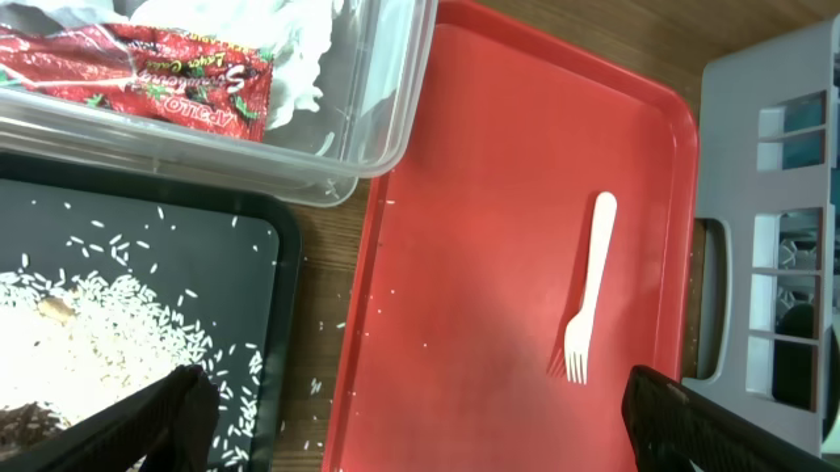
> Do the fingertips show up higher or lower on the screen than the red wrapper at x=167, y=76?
The fingertips are lower in the photo.
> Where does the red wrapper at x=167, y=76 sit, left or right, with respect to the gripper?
I'm going with left.
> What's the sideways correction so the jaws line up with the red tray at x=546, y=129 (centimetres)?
Probably 10.2 cm right.
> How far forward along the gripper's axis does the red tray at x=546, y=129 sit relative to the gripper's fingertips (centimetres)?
That'd be 27.9 cm.
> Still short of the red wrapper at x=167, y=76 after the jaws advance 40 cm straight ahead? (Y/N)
N.
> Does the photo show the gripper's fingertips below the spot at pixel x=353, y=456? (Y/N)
N.
